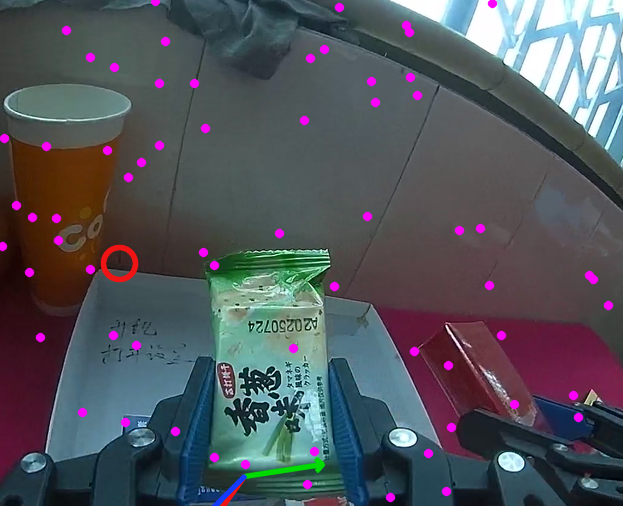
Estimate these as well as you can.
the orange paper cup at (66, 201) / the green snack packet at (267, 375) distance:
17cm
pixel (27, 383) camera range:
19cm
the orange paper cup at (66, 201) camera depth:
19cm
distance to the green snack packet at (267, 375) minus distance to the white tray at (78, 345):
-9cm
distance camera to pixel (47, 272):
21cm
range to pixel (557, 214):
42cm
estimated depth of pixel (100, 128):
18cm
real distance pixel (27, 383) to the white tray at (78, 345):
5cm
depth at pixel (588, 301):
59cm
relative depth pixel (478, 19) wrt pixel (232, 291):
34cm
